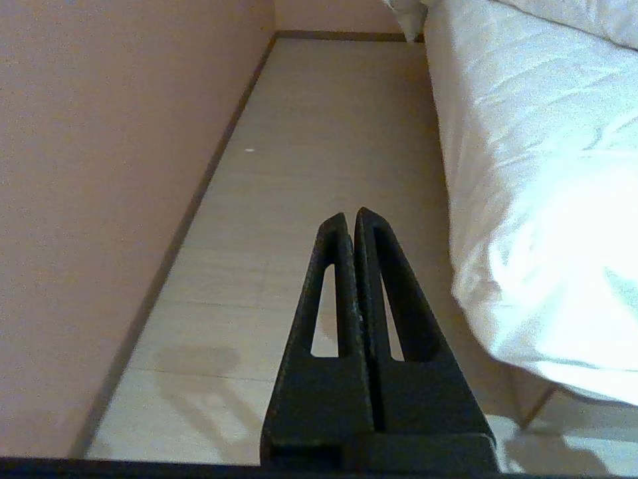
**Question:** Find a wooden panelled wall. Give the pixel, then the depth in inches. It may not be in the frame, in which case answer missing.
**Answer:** missing

**Question:** How far back from the lens is pixel [172, 270]?
**Answer:** approx. 46.6 in

**Question:** What's the distance from my viewpoint to the pinkish wall at pixel [54, 167]? It may not be in the frame, in which case answer missing.
**Answer:** approx. 28.3 in

